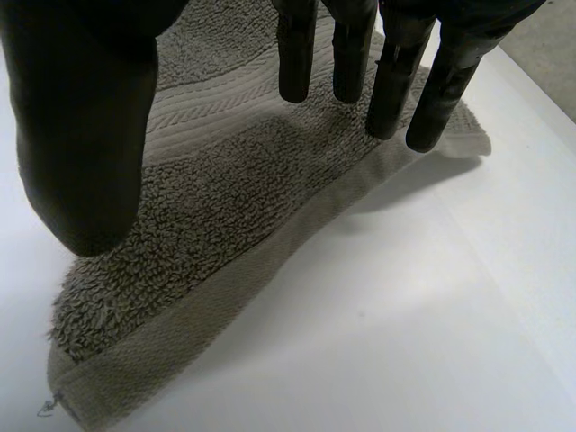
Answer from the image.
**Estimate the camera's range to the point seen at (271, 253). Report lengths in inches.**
6.3 inches

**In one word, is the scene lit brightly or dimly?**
Brightly

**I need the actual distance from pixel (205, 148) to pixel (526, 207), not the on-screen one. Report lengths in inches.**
12.1 inches

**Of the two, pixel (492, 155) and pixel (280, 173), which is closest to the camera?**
pixel (280, 173)

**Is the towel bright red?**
No, the towel is grayish.

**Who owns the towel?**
Can't tell from the photo.

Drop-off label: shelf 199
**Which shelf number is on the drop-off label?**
The label says shelf 199.

